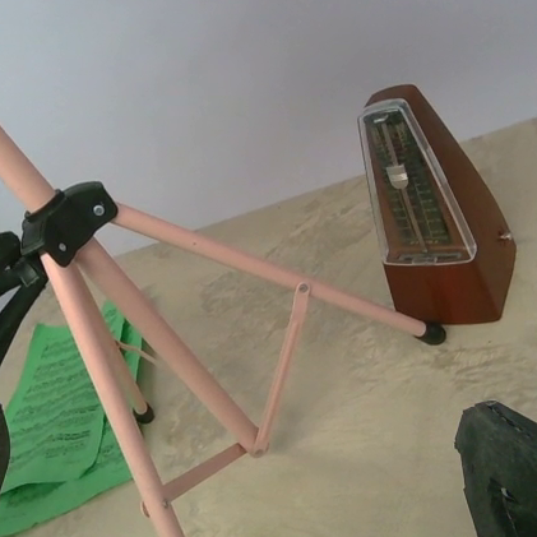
### If the wrist turned the camera away from the wooden metronome, would it be turning right or left?
Left.

### If the gripper needs to retreat from the wooden metronome, does it go right or left from the camera's viewpoint?
Left.

